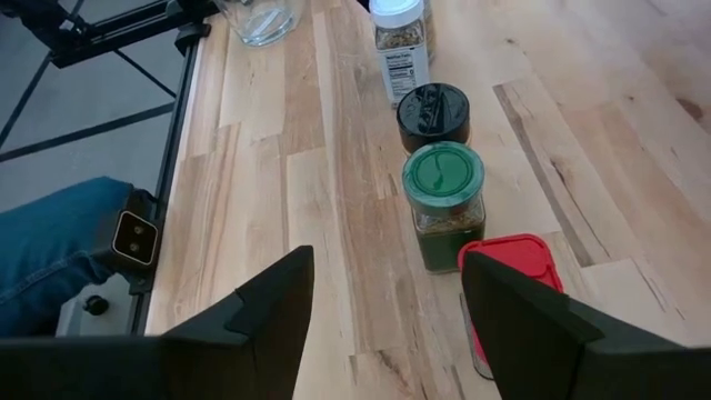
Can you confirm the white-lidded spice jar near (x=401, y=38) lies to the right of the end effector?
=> yep
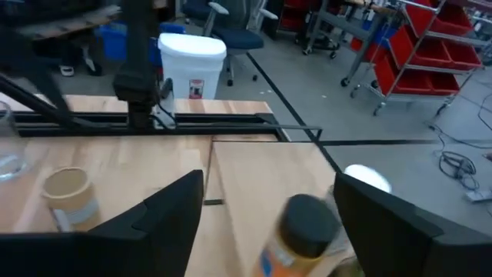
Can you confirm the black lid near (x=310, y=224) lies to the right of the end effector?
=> yep
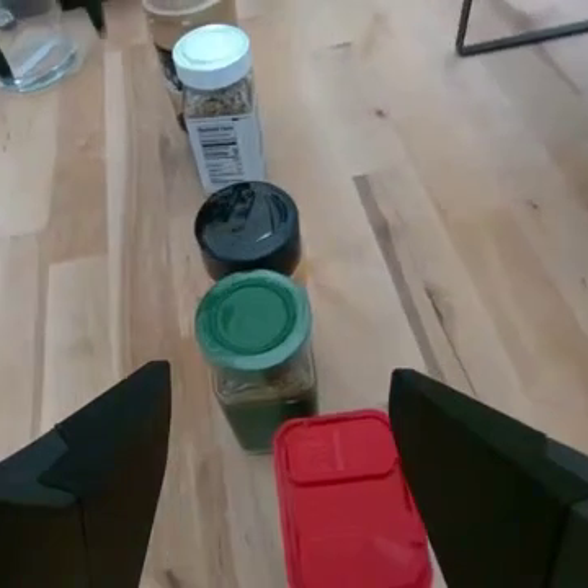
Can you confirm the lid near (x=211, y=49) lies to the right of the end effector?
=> nope
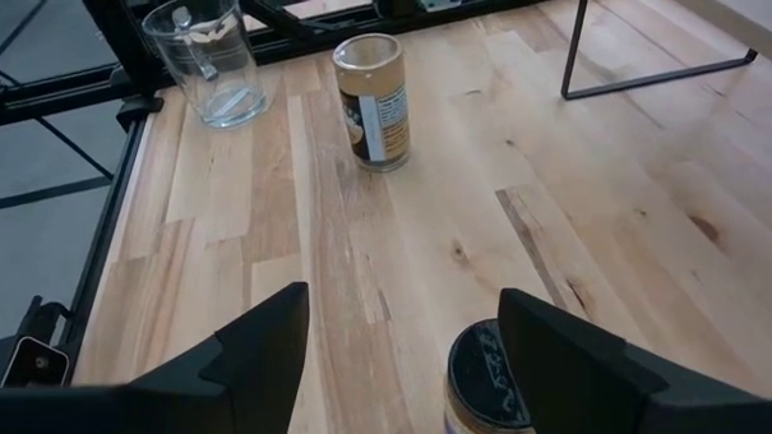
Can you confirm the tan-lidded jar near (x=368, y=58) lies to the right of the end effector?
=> nope
